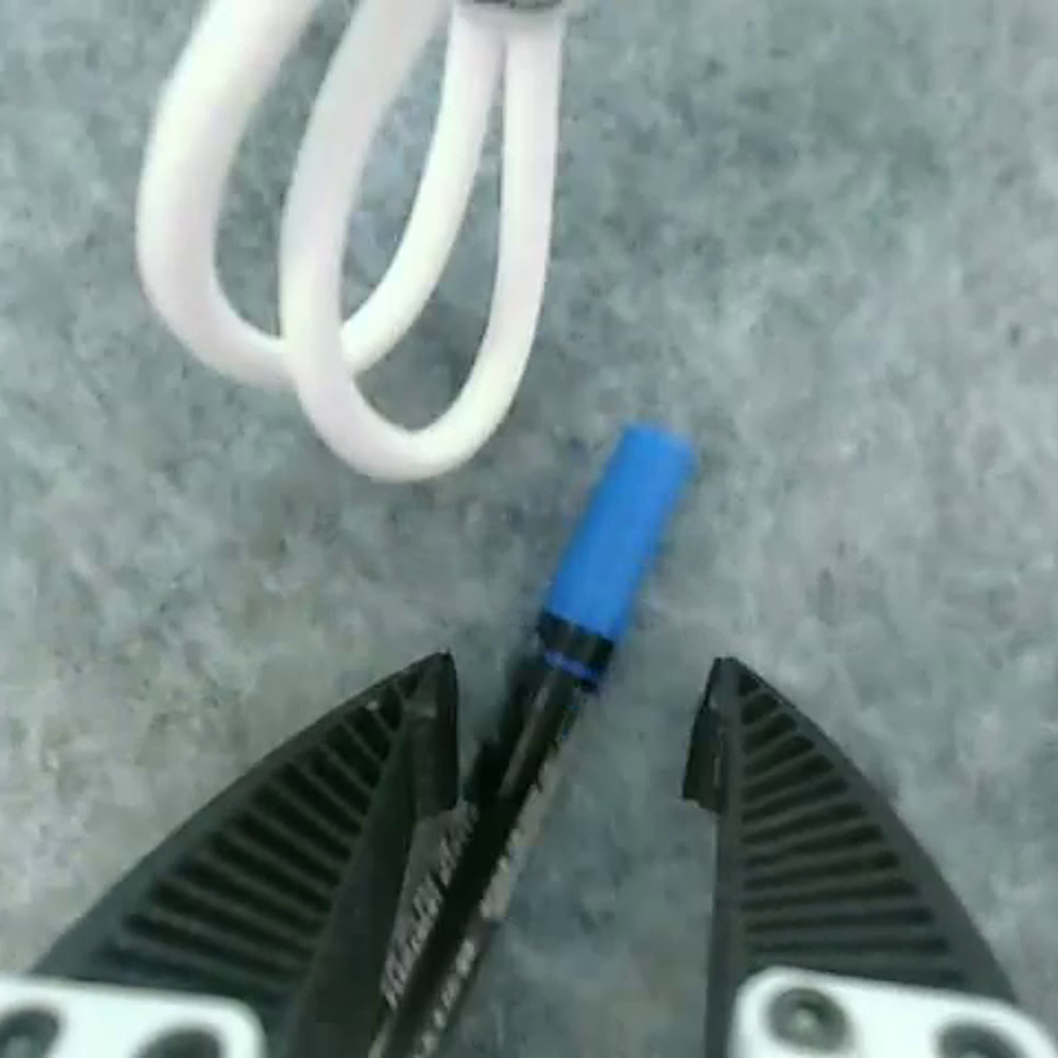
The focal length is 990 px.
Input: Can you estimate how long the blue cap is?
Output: 0.027 m.
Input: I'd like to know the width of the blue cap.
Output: 0.010 m.
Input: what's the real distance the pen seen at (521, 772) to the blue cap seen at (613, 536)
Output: 0.031 m.
